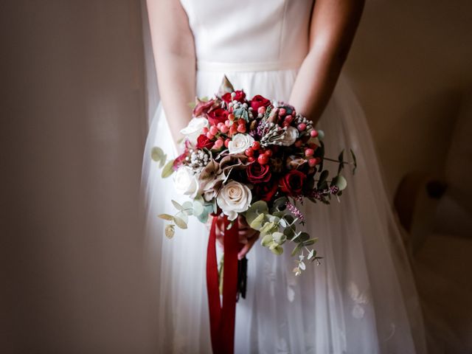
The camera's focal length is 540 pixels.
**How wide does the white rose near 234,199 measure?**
Roughly 6 centimetres.

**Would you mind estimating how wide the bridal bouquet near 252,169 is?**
Roughly 31 centimetres.

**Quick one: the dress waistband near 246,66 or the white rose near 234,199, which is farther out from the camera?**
The dress waistband.

